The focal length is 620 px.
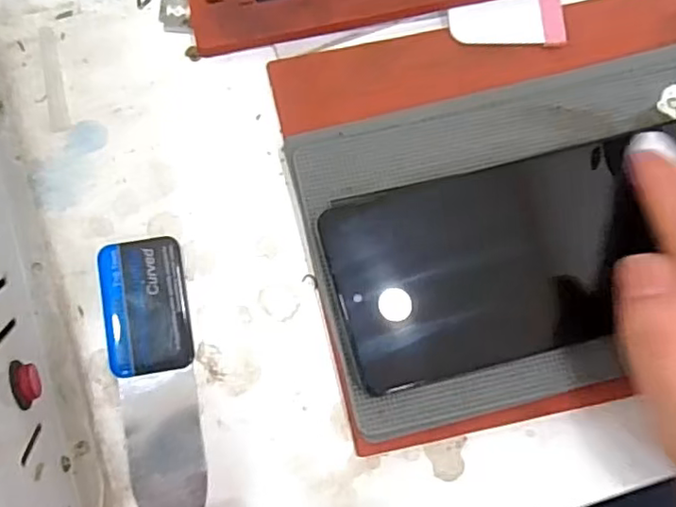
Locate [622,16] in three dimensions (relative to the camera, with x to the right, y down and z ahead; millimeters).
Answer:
(125, -107, 292)

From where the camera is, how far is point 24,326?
0.237m

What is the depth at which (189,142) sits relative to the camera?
0.872 ft

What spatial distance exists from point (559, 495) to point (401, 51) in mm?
196

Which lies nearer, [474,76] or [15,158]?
[15,158]

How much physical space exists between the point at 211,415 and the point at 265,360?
31 mm

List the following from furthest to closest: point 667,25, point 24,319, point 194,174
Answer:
point 667,25, point 194,174, point 24,319

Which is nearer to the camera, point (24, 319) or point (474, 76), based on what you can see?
point (24, 319)

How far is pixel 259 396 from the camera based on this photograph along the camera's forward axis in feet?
0.834

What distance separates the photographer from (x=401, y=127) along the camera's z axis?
0.269m

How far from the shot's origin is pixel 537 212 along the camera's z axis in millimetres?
277

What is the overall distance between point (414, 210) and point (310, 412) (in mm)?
93

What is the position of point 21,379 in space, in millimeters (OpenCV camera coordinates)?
(-109, 43, 203)

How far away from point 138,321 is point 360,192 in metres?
0.106

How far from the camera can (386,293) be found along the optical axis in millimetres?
251

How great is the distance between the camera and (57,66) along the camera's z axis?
0.858 feet

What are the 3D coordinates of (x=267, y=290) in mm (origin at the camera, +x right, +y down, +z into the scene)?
(-31, 15, 261)

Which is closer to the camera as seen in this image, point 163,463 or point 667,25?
point 163,463

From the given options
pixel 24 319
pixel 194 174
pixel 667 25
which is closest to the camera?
pixel 24 319

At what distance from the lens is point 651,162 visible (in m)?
0.256

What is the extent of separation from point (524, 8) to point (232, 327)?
0.192 metres

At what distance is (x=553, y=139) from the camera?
0.899ft

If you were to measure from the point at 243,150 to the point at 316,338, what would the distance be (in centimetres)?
8.7
